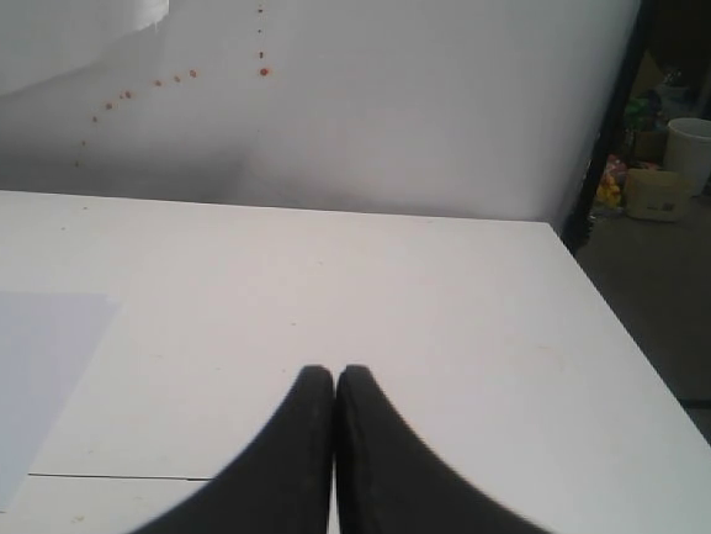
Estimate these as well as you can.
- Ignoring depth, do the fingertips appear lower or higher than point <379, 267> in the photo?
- Lower
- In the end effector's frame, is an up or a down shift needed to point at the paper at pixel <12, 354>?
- Down
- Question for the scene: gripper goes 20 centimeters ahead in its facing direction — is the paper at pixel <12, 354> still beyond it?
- Yes
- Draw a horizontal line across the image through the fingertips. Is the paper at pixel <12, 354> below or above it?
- Above
